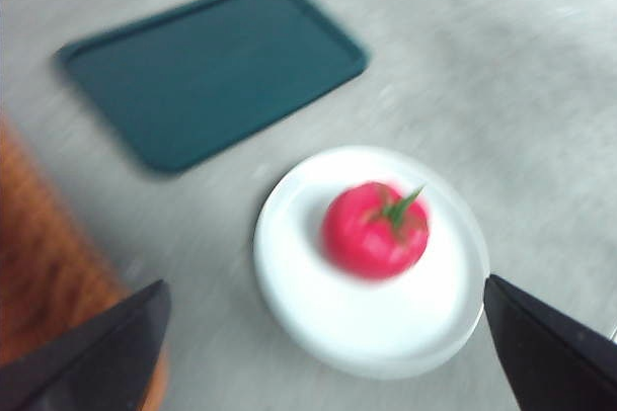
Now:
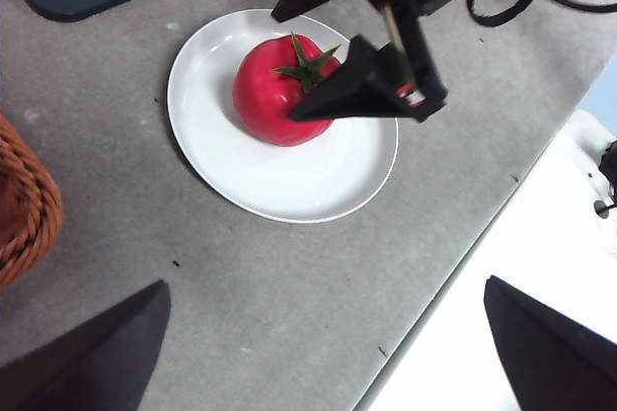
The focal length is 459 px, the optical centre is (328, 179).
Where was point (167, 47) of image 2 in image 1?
[258, 189]
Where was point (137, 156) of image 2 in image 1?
[230, 300]
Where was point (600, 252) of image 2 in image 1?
out of view
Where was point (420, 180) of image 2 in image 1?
hidden
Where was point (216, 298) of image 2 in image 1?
out of view
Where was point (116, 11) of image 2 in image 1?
[214, 159]
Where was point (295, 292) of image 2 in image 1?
out of view
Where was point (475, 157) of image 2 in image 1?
[572, 284]
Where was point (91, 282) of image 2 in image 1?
out of view
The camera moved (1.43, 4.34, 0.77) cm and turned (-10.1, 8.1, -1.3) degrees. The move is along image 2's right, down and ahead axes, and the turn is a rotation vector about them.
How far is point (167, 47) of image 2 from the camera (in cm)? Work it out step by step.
Same point in image 1: (258, 189)
Lens distortion: small
Corrected for the turn = (258, 189) rotated by (10.1, -8.1, 1.3) degrees = (189, 104)
Shift in y = 104 - 47 = 57 px
Pixels from centre = 104 - 179 = -75 px
Depth = (focal length × move down - pixels from centre × move ahead) / shift = (459 × 4.34 - (-75) × 0.77) / 57 = (1992.06 - (-57.75)) / 57 = 2049.81 / 57 = 36.0 cm
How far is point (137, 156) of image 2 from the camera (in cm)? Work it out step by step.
Same point in image 1: (230, 300)
Lens distortion: small
Corrected for the turn = (230, 300) rotated by (10.1, -8.1, 1.3) degrees = (162, 217)
Shift in y = 217 - 156 = 61 px
Pixels from centre = 217 - 179 = 38 px
Depth = (focal length × move down - pixels from centre × move ahead) / shift = (459 × 4.34 - 38 × 0.77) / 61 = (1992.06 - 29.26) / 61 = 1962.8 / 61 = 32.2 cm
